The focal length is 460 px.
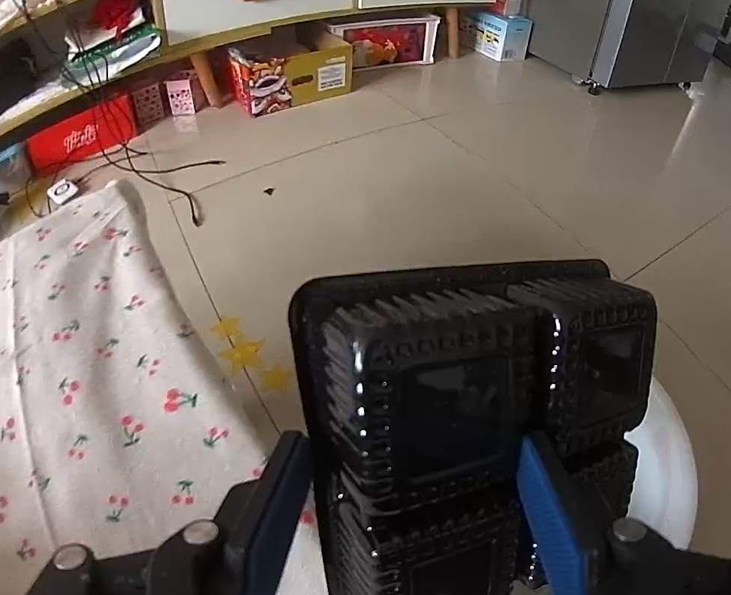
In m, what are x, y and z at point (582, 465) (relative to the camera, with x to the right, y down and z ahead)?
(0.060, 0.046, 0.112)

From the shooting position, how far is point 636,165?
969 millimetres

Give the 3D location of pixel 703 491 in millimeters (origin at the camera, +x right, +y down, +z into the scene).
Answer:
(453, 259, 459)

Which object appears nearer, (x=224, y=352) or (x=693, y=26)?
(x=224, y=352)

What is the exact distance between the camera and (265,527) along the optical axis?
0.077 m

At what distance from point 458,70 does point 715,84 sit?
1.552m

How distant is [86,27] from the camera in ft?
2.588

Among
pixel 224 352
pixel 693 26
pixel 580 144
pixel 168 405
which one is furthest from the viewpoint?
pixel 693 26

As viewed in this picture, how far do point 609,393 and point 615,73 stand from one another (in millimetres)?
1445

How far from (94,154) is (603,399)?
3.896ft

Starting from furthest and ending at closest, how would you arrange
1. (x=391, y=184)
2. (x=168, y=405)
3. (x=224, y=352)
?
(x=391, y=184)
(x=224, y=352)
(x=168, y=405)

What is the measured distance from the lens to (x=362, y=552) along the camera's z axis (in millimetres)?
98

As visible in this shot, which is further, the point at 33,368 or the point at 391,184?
the point at 391,184

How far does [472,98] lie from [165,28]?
31.10 inches

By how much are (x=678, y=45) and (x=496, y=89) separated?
815mm

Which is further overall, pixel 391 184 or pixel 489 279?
pixel 391 184

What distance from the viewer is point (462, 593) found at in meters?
0.103

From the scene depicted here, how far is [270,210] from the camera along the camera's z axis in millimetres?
802

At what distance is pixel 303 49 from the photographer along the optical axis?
106.9cm

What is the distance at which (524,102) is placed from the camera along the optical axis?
1.139m

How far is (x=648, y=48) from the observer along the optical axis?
113.8 cm

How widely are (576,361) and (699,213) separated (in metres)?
1.068

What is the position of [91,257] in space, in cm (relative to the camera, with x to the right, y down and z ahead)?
(-18.8, -3.0, 27.5)
